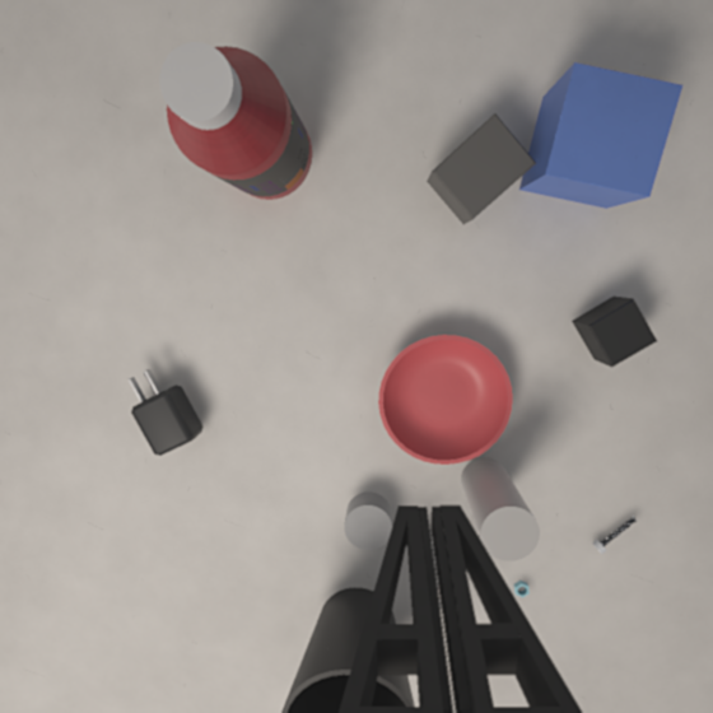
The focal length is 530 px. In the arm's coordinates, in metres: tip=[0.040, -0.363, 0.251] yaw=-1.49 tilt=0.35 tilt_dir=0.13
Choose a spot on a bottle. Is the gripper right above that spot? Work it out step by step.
Bottle: pixel (234, 119)
Going straight down, the gripper lands at: (396, 342)
Offset right in the picture: about -0.072 m
Offset up in the picture: about 0.117 m
Picture right, in the arm's axes = (cos(yaw), sin(yaw)) = (cos(-1.49), sin(-1.49)) = (0.081, -0.997)
Picture up, in the arm's axes = (-sin(yaw), cos(yaw)) = (0.997, 0.081)
Move = offset right * picture right + offset up * picture up = -0.072 * (0.081, -0.997) + 0.117 * (0.997, 0.081) = (0.111, 0.081) m
Goal = tip + move = (0.040, -0.363) + (0.111, 0.081) = (0.151, -0.282) m
Distance to move = sqrt(0.111^2 + 0.081^2) = 0.137 m
Lined up (within 0.02 m)? 0.137 >= 0.02, so no
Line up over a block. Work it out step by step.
Block: pixel (480, 169)
Going straight down, the gripper lands at: (396, 342)
Offset right in the picture: about 0.050 m
Offset up in the picture: about 0.105 m
Picture right, in the arm's axes = (cos(yaw), sin(yaw)) = (cos(-1.49), sin(-1.49)) = (0.081, -0.997)
Picture up, in the arm's axes = (-sin(yaw), cos(yaw)) = (0.997, 0.081)
Move = offset right * picture right + offset up * picture up = 0.050 * (0.081, -0.997) + 0.105 * (0.997, 0.081) = (0.109, -0.041) m
Goal = tip + move = (0.040, -0.363) + (0.109, -0.041) = (0.149, -0.404) m
Distance to move = sqrt(0.109^2 + (-0.041)^2) = 0.116 m
Lined up before moving (within 0.02 m)? 0.116 >= 0.02, so no
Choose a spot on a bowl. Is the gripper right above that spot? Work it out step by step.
Bowl: pixel (444, 400)
Going straight down, the gripper lands at: (396, 342)
Offset right in the picture: about 0.032 m
Offset up in the picture: about -0.041 m
Picture right, in the arm's axes = (cos(yaw), sin(yaw)) = (cos(-1.49), sin(-1.49)) = (0.081, -0.997)
Picture up, in the arm's axes = (-sin(yaw), cos(yaw)) = (0.997, 0.081)
Move = offset right * picture right + offset up * picture up = 0.032 * (0.081, -0.997) + (-0.041) * (0.997, 0.081) = (-0.038, -0.035) m
Goal = tip + move = (0.040, -0.363) + (-0.038, -0.035) = (0.002, -0.398) m
Distance to move = sqrt((-0.038)^2 + (-0.035)^2) = 0.052 m
Lined up (within 0.02 m)? 0.052 >= 0.02, so no
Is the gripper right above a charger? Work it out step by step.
Charger: pixel (164, 416)
Going straight down, the gripper lands at: (396, 342)
Offset right in the picture: about -0.155 m
Offset up in the picture: about -0.043 m
Picture right, in the arm's axes = (cos(yaw), sin(yaw)) = (cos(-1.49), sin(-1.49)) = (0.081, -0.997)
Picture up, in the arm's axes = (-sin(yaw), cos(yaw)) = (0.997, 0.081)
Move = offset right * picture right + offset up * picture up = -0.155 * (0.081, -0.997) + (-0.043) * (0.997, 0.081) = (-0.055, 0.151) m
Goal = tip + move = (0.040, -0.363) + (-0.055, 0.151) = (-0.015, -0.212) m
Distance to move = sqrt((-0.055)^2 + 0.151^2) = 0.161 m
Lined up (within 0.02 m)? 0.161 >= 0.02, so no
